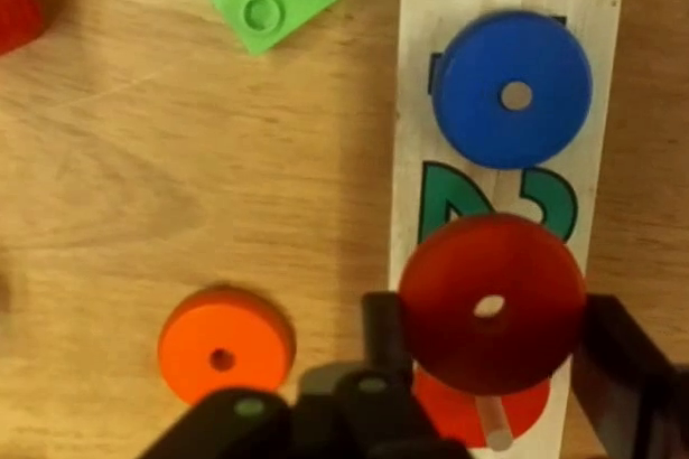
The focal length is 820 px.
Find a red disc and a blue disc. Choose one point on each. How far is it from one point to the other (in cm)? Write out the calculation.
Red disc: at (492, 283), depth ≈ 15.9 cm
Blue disc: at (517, 48), depth ≈ 19.2 cm
Gap in the image plane ≈ 5.5 cm
Depth gap = 19.2 − 15.9 = 3.3 cm
Total distance = √(gap in the image plane² + depth gap²) = √(5.5² + 3.3²) = 6.4 cm
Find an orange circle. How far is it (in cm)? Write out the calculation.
Pixel: (229, 345)
Opposite edges: (158, 353), (290, 332)
Apparent size = √((290 − 158)² + (353 − 332)²) = 134 px
Actual size ≈ 3.8 cm
Distance = focal length × actual size / apparent size = 820 × 3.8 / 134 = 23.3 cm
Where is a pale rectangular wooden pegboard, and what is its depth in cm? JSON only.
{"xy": [443, 1], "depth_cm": 19.9}
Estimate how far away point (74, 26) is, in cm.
20.9
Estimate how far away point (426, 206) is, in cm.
22.2
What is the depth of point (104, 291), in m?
0.236
